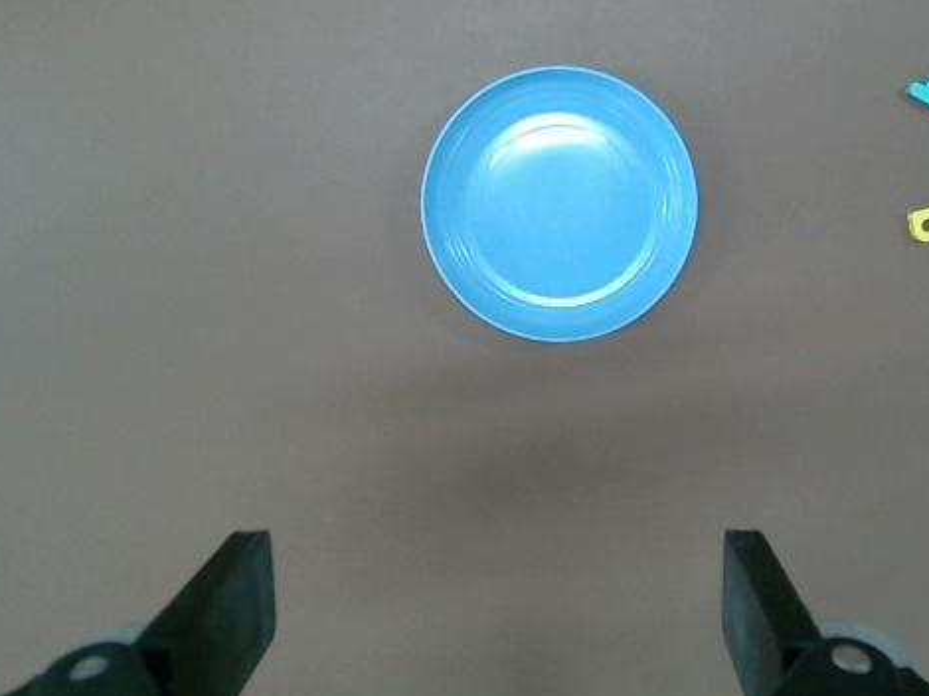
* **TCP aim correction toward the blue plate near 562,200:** 2 cm to the right, 7 cm up
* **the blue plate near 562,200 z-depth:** 57 cm
